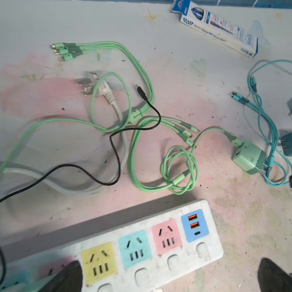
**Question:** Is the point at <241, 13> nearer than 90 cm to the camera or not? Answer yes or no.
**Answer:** Yes.

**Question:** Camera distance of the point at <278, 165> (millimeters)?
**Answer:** Its depth is about 321 mm.

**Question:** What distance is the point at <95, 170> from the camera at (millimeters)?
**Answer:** Maybe 269 mm.

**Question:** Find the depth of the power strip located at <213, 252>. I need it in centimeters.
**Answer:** That's 22.1 cm.

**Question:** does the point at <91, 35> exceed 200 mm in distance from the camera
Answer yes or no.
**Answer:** Yes.

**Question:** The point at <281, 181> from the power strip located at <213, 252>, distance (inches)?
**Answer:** I'd say 8.2 in.

